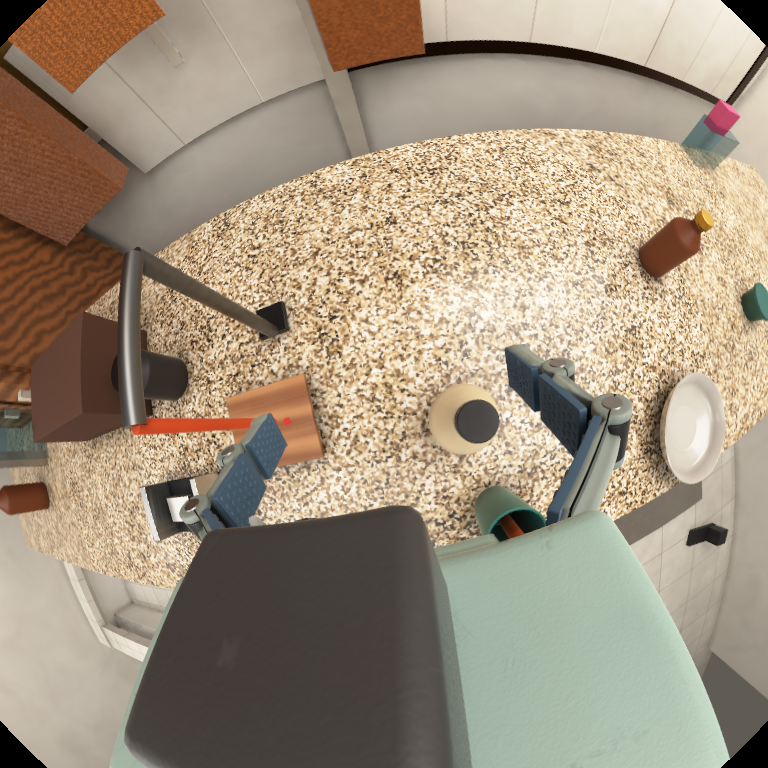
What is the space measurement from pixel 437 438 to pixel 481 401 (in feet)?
0.280

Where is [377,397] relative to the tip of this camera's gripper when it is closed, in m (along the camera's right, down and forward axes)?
(-0.012, 0.010, 0.253)

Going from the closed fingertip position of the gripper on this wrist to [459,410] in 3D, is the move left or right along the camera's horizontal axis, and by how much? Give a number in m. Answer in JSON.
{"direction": "right", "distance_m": 0.052}

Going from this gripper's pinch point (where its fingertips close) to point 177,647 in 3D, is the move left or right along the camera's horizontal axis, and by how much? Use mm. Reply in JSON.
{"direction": "left", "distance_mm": 24}

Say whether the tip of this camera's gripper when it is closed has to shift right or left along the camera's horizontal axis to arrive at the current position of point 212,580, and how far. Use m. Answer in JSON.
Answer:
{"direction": "left", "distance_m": 0.022}

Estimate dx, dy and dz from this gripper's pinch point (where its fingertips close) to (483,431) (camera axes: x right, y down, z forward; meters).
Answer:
(0.068, 0.025, 0.037)

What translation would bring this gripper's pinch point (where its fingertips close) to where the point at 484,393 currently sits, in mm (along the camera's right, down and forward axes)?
(92, 0, 108)

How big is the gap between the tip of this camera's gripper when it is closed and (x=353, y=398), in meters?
0.261

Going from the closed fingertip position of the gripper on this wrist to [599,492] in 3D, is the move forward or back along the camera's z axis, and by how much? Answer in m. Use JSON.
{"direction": "back", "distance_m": 0.104}

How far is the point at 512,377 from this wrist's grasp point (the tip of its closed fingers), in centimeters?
7.0

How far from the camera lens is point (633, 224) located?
38.7 centimetres

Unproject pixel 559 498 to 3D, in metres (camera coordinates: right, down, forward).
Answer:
(0.044, 0.029, 0.065)

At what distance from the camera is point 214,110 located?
0.479m

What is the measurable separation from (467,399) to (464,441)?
38 mm

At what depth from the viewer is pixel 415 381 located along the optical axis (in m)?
0.419

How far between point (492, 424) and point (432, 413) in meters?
0.085

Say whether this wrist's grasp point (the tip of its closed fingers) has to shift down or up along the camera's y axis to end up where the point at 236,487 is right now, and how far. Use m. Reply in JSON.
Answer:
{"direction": "down", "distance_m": 0.038}

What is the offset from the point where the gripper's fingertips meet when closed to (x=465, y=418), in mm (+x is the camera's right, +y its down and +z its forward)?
(55, 16, 40)

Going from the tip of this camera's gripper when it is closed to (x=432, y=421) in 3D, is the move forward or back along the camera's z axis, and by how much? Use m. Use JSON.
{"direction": "forward", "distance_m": 0.114}

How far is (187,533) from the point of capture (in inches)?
17.76
